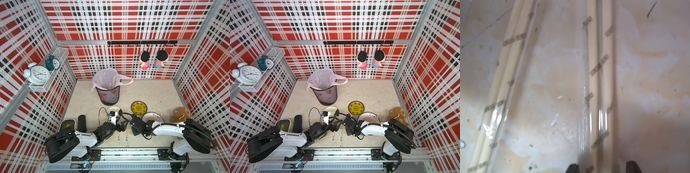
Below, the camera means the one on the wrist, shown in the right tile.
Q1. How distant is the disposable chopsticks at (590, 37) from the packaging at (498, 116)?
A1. 72 millimetres

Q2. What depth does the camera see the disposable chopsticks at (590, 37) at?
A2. 96 millimetres

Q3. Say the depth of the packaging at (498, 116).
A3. 113 millimetres

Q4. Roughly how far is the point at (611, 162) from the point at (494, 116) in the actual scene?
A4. 76 millimetres

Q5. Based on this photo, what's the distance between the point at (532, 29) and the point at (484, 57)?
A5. 34 millimetres

